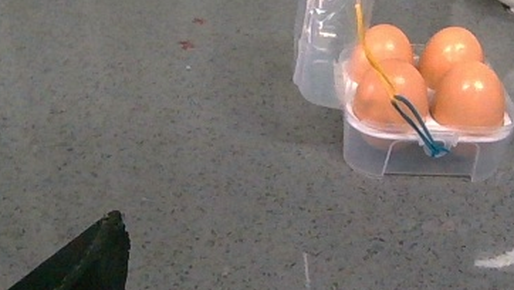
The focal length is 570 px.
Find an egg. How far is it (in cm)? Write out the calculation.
Pixel: (470, 97)
Edges: (435, 94), (504, 94)
Size in the image = 504 - 435 = 69 px
True size ~ 3.8 cm
Depth = focal length * true size / size in the image = 570 * 3.8 / 69 = 31.4 cm
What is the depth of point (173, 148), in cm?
34.3
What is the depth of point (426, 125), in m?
0.32
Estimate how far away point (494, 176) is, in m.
0.34
